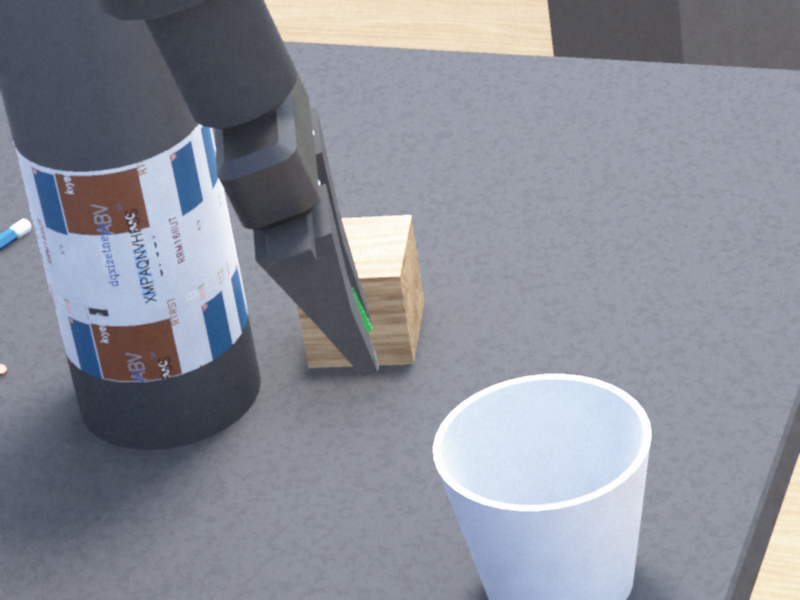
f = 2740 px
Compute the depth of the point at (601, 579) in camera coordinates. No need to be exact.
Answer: 1.1 m.
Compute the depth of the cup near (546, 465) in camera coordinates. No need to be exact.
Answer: 1.2 m.
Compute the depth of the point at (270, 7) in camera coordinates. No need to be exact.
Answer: 3.3 m.
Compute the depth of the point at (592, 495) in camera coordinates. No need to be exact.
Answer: 1.1 m.
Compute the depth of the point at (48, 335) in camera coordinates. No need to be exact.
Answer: 1.4 m.
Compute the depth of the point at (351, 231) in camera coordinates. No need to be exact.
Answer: 1.3 m.
